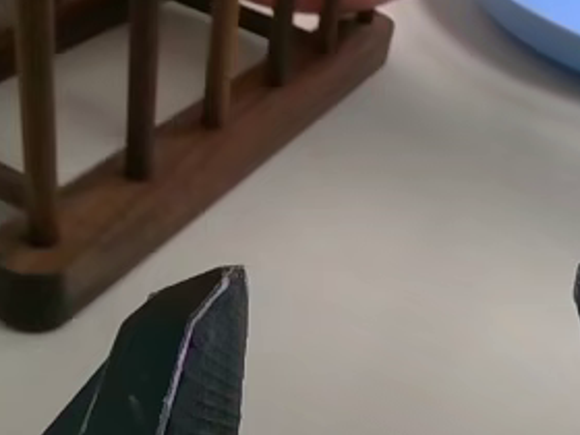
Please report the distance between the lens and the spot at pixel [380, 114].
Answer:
0.327 metres.
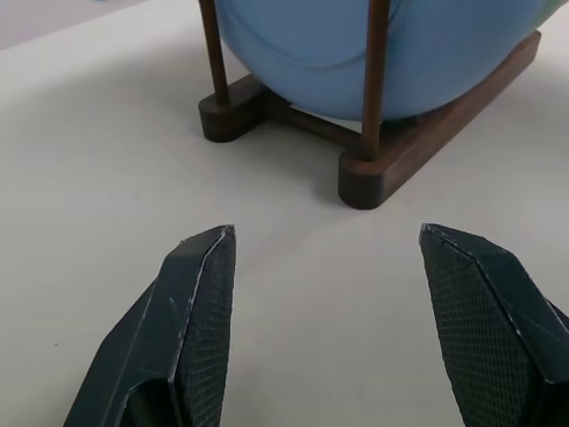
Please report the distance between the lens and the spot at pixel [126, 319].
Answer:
0.070 metres.
